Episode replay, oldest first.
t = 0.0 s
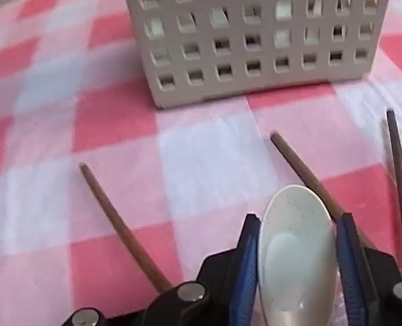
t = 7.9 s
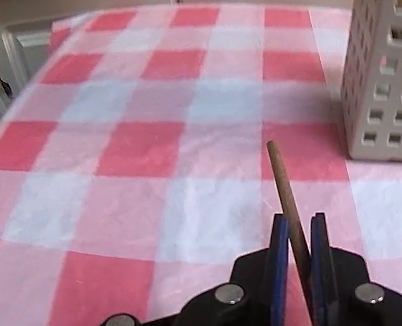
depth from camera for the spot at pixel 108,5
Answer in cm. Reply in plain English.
The spot at pixel 108,5 is at a depth of 45.9 centimeters.

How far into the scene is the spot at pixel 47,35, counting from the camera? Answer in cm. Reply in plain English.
The camera is separated from the spot at pixel 47,35 by 50.9 centimeters.

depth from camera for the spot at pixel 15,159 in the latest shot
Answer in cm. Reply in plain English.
From where the picture was taken, the spot at pixel 15,159 in the latest shot is about 25.8 centimeters away.

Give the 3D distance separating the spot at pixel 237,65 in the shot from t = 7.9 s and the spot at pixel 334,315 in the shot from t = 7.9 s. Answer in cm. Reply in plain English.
The segment joining the spot at pixel 237,65 in the shot from t = 7.9 s and the spot at pixel 334,315 in the shot from t = 7.9 s has a length of 27.8 centimeters.

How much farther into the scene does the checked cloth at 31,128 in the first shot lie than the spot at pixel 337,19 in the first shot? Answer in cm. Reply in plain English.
Relative to the spot at pixel 337,19 in the first shot, the checked cloth at 31,128 in the first shot is further back by 5.6 centimeters.

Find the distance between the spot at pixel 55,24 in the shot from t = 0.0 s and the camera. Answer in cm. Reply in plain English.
The estimated depth of the spot at pixel 55,24 in the shot from t = 0.0 s from the camera is 32.9 centimeters.

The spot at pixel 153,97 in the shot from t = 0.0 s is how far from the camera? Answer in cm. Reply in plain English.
In camera coordinates, the spot at pixel 153,97 in the shot from t = 0.0 s has a depth of 20.8 centimeters.

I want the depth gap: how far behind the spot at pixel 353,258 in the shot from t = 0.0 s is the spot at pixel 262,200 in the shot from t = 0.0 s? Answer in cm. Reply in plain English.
The difference in camera distance, the spot at pixel 262,200 in the shot from t = 0.0 s minus the spot at pixel 353,258 in the shot from t = 0.0 s, is 8.1 centimeters.

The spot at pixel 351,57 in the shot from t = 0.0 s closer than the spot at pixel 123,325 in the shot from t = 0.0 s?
No.

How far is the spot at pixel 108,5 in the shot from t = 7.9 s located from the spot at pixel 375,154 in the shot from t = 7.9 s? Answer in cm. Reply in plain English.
The distance from the spot at pixel 108,5 in the shot from t = 7.9 s to the spot at pixel 375,154 in the shot from t = 7.9 s is 41.3 centimeters.

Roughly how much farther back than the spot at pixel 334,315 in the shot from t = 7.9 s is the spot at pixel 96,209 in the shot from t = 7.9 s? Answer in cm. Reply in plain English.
Taking the spot at pixel 334,315 in the shot from t = 7.9 s as the reference, the spot at pixel 96,209 in the shot from t = 7.9 s is farther away by 14.4 centimeters.

